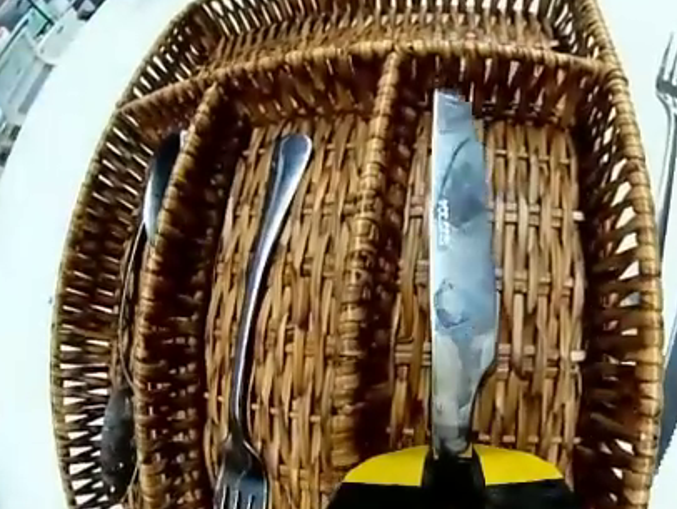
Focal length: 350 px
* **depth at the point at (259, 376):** 13.9 centimeters.
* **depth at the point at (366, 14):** 18.8 centimeters.
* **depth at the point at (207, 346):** 15.1 centimeters.
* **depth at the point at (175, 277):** 13.9 centimeters.
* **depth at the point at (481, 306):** 8.8 centimeters.
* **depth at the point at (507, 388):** 10.9 centimeters.
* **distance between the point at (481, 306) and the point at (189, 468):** 14.3 centimeters.
